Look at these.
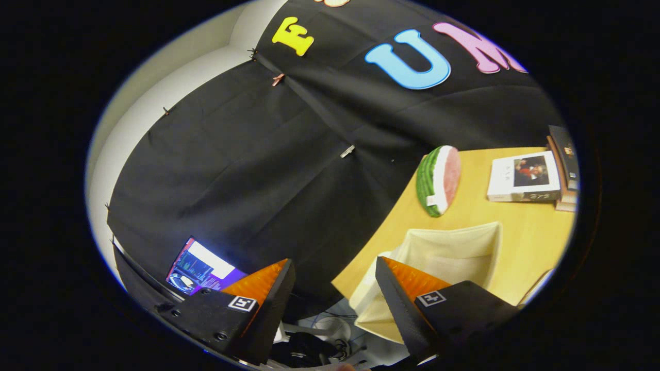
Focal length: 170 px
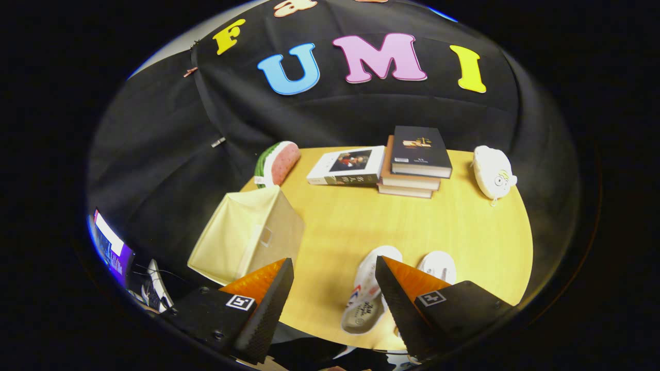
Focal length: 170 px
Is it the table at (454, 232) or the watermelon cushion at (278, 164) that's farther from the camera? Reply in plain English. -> Farther: the watermelon cushion
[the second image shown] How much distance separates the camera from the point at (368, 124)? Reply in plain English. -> I'd say 75.3 cm.
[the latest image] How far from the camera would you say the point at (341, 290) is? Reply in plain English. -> It's 31.2 cm away.
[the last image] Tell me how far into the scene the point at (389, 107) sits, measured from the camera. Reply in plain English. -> Depth: 65.4 cm.
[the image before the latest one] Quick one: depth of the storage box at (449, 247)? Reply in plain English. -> 27.8 cm from the camera.
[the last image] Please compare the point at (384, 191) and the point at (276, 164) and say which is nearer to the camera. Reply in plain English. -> the point at (384, 191)
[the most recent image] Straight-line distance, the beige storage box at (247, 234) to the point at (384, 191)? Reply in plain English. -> About 45.5 cm.
